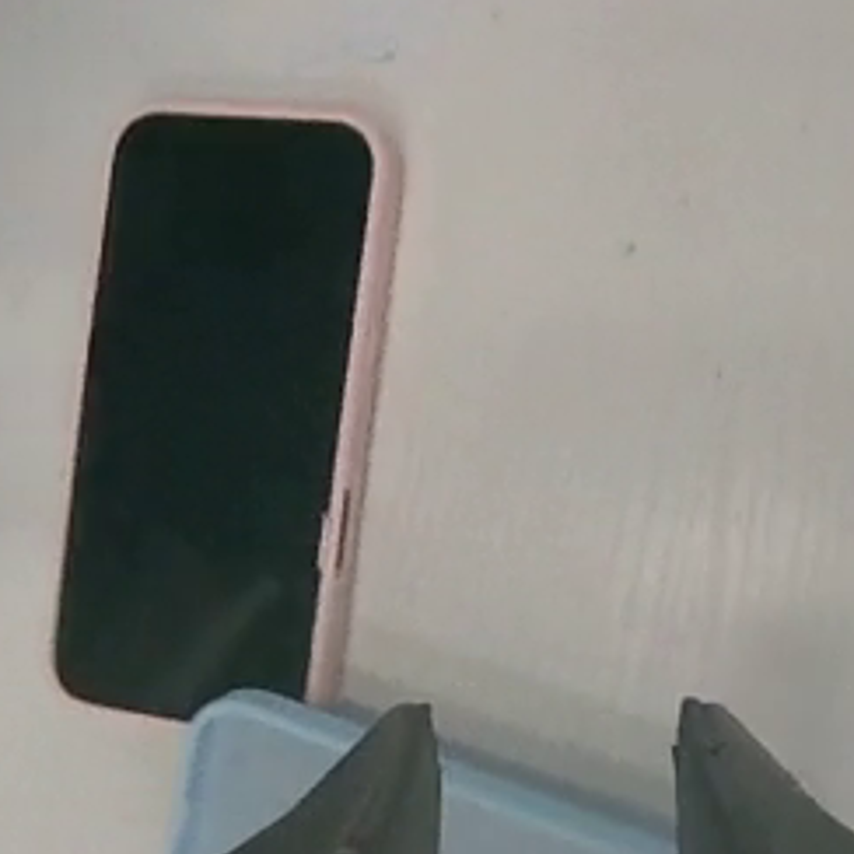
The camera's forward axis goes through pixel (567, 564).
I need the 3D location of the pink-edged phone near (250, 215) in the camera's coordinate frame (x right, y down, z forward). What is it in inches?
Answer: (-3.0, -3.3, 12.8)
